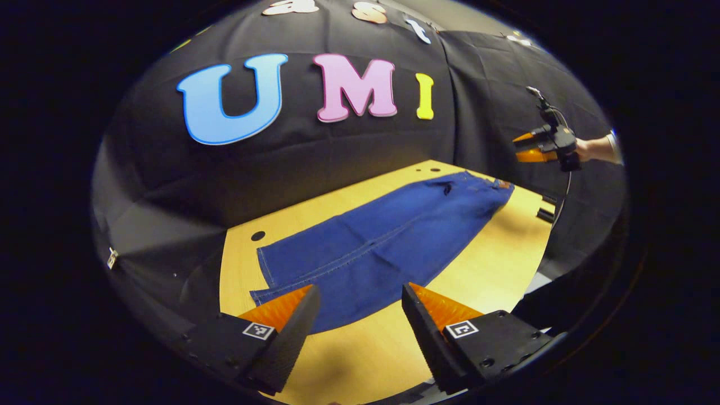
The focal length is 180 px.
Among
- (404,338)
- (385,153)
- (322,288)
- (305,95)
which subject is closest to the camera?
(404,338)

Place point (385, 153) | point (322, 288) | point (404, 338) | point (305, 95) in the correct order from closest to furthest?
1. point (404, 338)
2. point (322, 288)
3. point (305, 95)
4. point (385, 153)

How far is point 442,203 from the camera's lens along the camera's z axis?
521 millimetres

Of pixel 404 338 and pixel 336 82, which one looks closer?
pixel 404 338

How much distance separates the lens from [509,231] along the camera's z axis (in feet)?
1.15

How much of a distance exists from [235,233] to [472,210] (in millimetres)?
760

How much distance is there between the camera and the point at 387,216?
1.662 ft

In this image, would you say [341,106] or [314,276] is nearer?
[314,276]

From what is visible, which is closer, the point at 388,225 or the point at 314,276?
the point at 314,276

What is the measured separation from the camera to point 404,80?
0.59 meters

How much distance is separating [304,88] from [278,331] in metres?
0.61

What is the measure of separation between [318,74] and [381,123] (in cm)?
33.5

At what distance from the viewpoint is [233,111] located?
13.30 inches

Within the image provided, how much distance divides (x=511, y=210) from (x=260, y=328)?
25.49 inches

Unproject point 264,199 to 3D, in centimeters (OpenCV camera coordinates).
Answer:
(-33.1, -2.6, 56.7)

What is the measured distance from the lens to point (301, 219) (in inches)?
21.62

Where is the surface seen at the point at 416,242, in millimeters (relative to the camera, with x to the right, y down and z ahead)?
(132, 95, 395)

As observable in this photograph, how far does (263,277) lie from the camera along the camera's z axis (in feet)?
1.11

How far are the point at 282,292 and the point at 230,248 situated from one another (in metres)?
0.28

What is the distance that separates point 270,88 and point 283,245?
505mm

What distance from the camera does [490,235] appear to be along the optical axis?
0.36 m

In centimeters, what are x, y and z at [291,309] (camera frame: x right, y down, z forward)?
(-4.5, 7.8, 9.5)

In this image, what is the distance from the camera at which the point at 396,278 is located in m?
0.31
